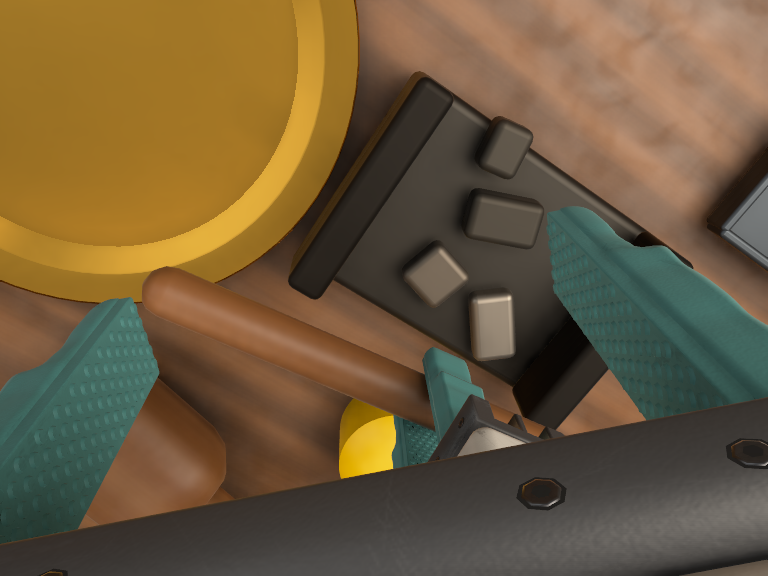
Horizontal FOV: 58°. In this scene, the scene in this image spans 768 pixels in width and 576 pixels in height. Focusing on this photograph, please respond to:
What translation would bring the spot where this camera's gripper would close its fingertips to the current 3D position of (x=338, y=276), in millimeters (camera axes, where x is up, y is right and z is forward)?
(10, -24, 322)

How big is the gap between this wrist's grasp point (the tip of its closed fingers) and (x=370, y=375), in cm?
18.2

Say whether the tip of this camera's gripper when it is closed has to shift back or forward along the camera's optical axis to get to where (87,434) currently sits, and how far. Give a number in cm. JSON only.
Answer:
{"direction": "back", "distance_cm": 4.1}

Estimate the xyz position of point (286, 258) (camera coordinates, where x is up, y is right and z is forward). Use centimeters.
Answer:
(2.2, -7.4, 51.9)

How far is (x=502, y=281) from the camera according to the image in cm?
51.4

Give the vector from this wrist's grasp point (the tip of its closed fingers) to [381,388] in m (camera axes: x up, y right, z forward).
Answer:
(-0.051, 0.009, 0.179)

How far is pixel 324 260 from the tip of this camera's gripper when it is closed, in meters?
0.260

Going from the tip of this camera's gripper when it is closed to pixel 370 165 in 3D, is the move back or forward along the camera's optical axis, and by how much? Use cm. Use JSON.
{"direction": "forward", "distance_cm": 23.7}

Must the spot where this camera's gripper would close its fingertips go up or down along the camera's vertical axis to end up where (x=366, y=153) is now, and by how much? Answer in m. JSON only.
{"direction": "up", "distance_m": 0.087}

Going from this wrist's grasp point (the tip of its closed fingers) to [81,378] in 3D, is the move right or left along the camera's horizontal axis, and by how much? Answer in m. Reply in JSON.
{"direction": "left", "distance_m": 0.055}

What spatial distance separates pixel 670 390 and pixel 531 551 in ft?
0.207

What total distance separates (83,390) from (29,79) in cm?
39.2

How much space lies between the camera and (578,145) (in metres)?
0.497

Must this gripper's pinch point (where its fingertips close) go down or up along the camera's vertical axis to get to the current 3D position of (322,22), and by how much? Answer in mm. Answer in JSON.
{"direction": "up", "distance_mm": 174}

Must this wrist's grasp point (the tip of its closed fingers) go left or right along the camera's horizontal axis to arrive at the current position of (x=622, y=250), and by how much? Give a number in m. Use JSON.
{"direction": "right", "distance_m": 0.060}

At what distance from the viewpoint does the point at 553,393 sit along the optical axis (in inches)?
19.27

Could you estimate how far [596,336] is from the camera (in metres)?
0.154

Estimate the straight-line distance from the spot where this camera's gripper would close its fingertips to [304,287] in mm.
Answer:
268

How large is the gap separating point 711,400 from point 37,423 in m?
0.115

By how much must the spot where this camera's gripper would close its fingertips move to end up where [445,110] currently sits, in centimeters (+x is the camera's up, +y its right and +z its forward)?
(10.8, 4.7, 22.8)
